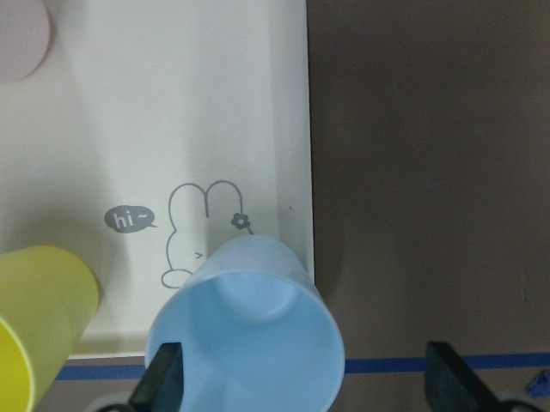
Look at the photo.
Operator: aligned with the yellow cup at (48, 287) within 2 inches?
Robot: No.
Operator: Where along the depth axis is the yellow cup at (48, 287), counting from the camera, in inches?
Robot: 7.3
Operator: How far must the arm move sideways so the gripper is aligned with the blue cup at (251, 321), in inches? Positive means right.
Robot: -1.1
